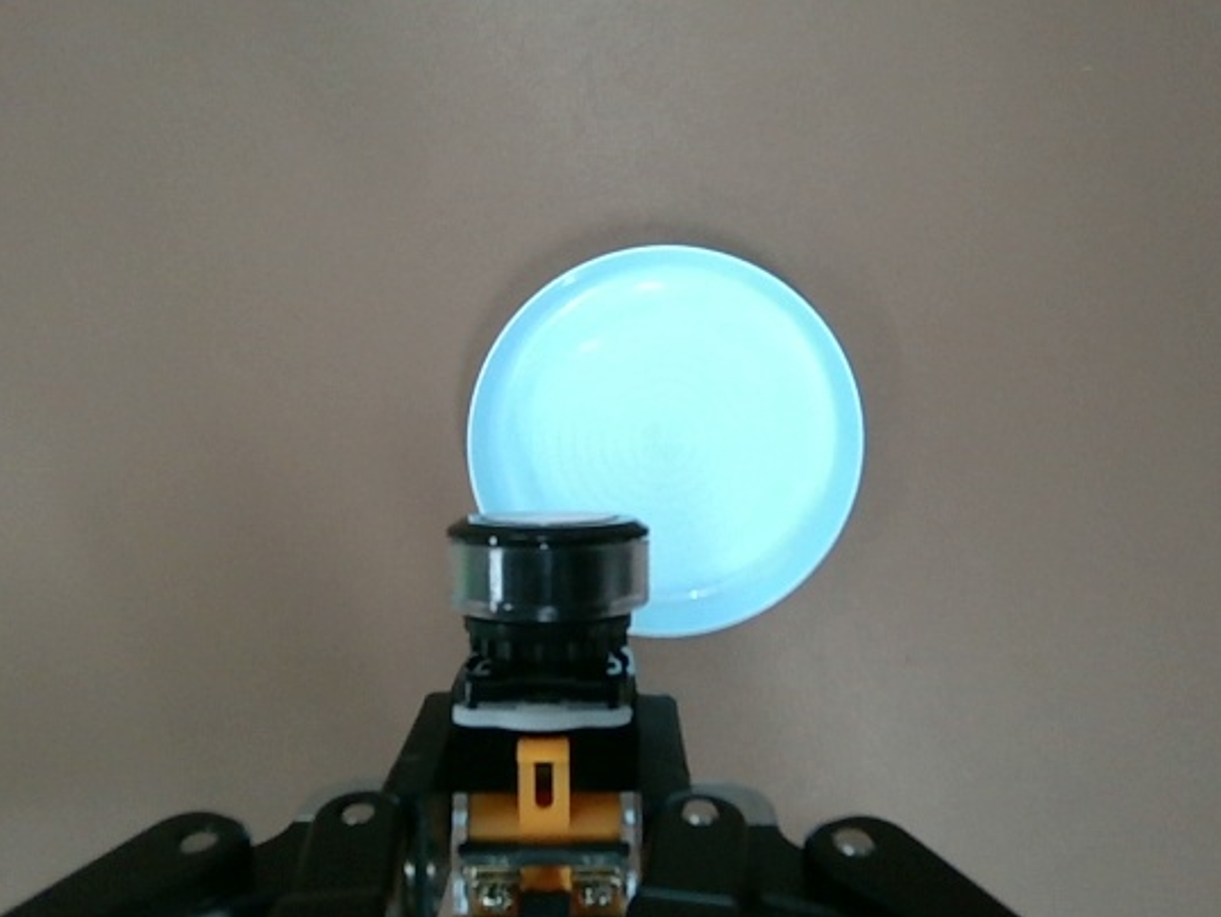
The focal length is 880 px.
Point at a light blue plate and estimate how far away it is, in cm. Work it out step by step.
Position in the image: (670, 389)
Edge pixels: (523, 308), (828, 553)
Size in the image = sqrt((828 - 523)^2 + (553 - 308)^2) = 391 px
True size ≈ 18.6 cm
Distance = focal length * true size / size in the image = 880 * 18.6 / 391 = 41.9 cm
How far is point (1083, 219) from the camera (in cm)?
41.3
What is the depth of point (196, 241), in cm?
41.4
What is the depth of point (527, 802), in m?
0.137
